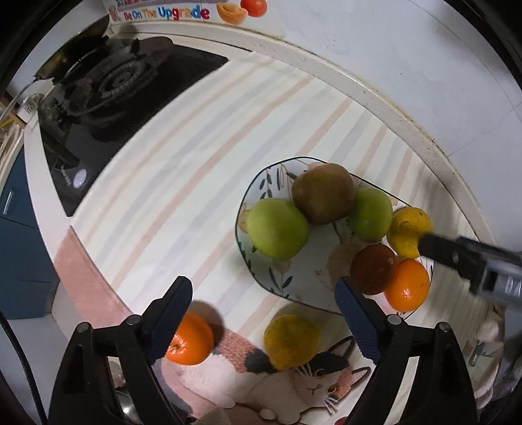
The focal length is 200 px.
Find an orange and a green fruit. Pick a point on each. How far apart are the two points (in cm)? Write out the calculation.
Orange: at (192, 341), depth: about 15.8 cm
Green fruit: at (276, 226), depth: about 16.9 cm
Offset in the image plane: about 13.5 cm
Depth offset = 16.9 - 15.8 = 1.1 cm
Distance = sqrt(offset in the image plane^2 + depth offset^2) = sqrt(13.5^2 + 1.1^2) = 13.5 cm
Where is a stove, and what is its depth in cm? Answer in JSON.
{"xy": [122, 83], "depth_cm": 24.8}
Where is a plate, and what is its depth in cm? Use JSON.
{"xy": [303, 279], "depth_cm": 20.9}
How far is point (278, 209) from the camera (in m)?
0.173
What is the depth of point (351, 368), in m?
0.197
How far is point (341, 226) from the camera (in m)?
0.229
